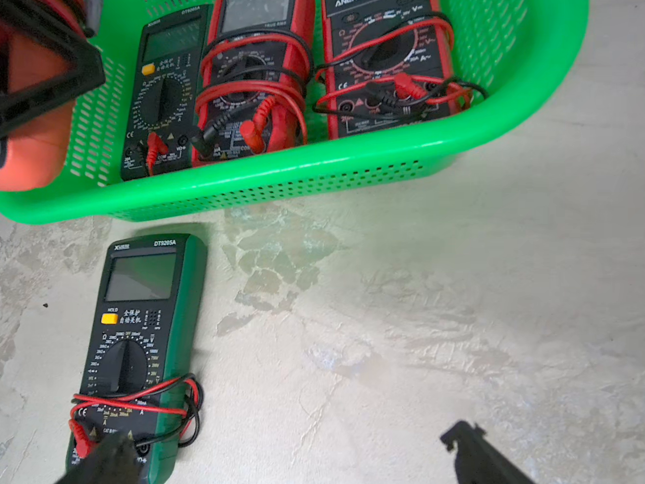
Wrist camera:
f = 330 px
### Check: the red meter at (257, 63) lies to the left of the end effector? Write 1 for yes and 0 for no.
1

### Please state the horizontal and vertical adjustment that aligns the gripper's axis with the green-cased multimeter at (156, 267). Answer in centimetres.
Move the gripper 11.2 cm left and 3.3 cm down.

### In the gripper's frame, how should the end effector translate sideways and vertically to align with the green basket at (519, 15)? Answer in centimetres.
To line the gripper up with the green basket at (519, 15) in its own frame, it should move 11.7 cm right and 11.9 cm up.

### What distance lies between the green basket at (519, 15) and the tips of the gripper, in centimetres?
22.2 cm, roughly.

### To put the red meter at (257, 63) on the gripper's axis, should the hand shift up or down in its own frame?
For pointing at the red meter at (257, 63), the required vertical shift in gripper coordinates is up.

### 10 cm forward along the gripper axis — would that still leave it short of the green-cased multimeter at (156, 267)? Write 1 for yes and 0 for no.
1

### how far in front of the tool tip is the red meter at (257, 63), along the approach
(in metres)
Looks like 0.221 m.

